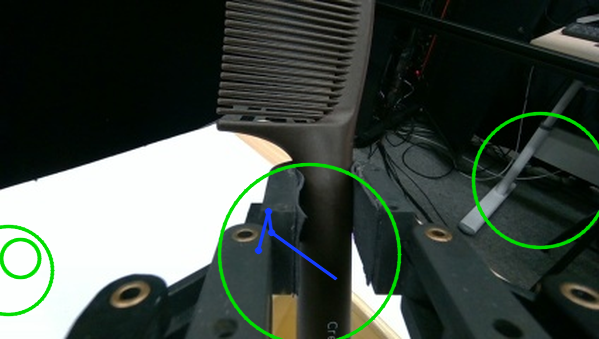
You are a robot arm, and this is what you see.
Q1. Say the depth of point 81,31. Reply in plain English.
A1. Its depth is about 50.1 cm.

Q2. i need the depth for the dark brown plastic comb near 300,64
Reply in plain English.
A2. 9.1 cm from the camera.

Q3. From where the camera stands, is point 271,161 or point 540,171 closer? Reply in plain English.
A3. Point 271,161, by the look of it.

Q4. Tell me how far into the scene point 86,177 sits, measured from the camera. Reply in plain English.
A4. About 36.4 cm from the camera.

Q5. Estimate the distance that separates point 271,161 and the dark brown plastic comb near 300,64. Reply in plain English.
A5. Roughly 34.1 cm.

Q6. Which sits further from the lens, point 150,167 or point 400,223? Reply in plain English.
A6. My answer is point 150,167.

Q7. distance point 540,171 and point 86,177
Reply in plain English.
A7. About 180.7 cm apart.

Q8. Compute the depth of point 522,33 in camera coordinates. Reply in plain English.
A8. 111.3 cm.

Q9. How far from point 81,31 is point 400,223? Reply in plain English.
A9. Close to 62.3 cm.

